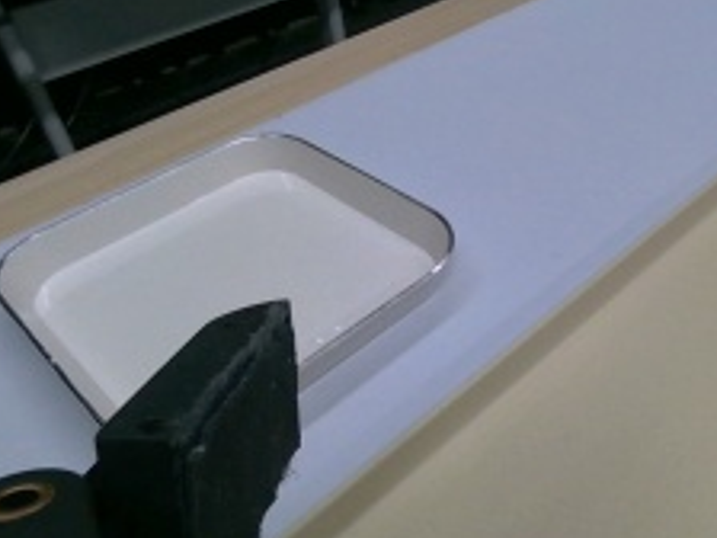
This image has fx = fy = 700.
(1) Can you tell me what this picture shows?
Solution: A dark gripper finger is in front of an empty white tray with rounded corners and a thin dark rim.
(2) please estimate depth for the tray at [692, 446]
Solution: Approximately 21.3cm.
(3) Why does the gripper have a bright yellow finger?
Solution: The gripper finger in view is actually black or very dark, not bright yellow.
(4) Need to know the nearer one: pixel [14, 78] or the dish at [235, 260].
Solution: The dish at [235, 260].
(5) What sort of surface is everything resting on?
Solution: It's a smooth, pale bluish-white surface with light tan areas on either side.
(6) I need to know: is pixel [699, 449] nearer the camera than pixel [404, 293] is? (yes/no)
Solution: Yes.
